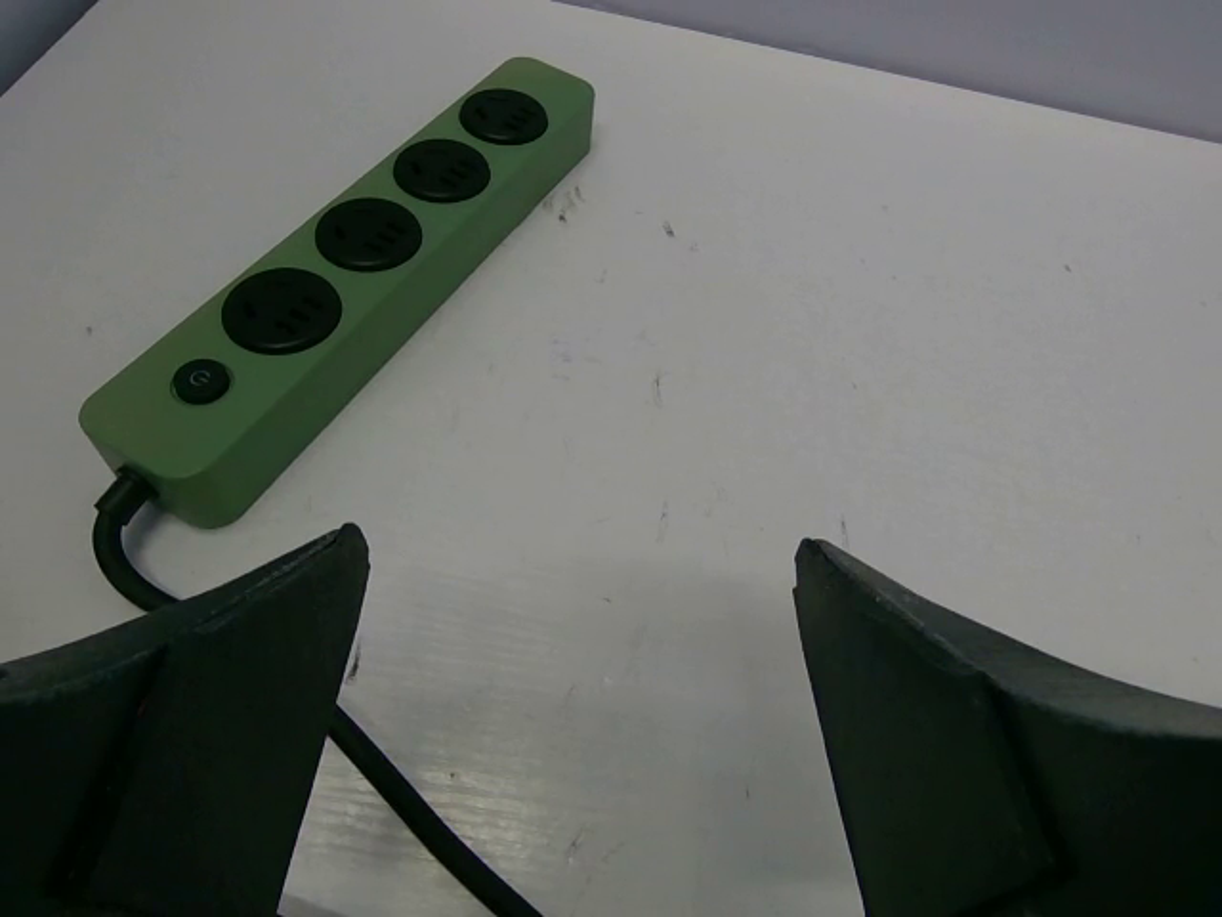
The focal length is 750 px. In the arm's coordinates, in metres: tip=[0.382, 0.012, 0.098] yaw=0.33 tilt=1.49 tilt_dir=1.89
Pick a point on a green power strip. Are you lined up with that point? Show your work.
Green power strip: pixel (218, 405)
Where the gripper would land, going straight down: (547, 689)
Offset right in the image ≈ -0.105 m
Offset up in the image ≈ 0.069 m
Image right, in the arm's axes = (cos(yaw), sin(yaw)) = (cos(0.33), sin(0.33)) = (0.946, 0.324)
Image up, in the arm's axes = (-sin(yaw), cos(yaw)) = (-0.324, 0.946)
Move = offset right × image right + offset up × image up = -0.105 × (0.946, 0.324) + 0.069 × (-0.324, 0.946) = (-0.122, 0.031) m
New position = tip + move = (0.382, 0.012) + (-0.122, 0.031) = (0.260, 0.043) m
Distance to move = √((-0.122)² + 0.031²) = 0.126 m
Lined up (within 0.02 m)? 0.126 ≥ 0.02, so no
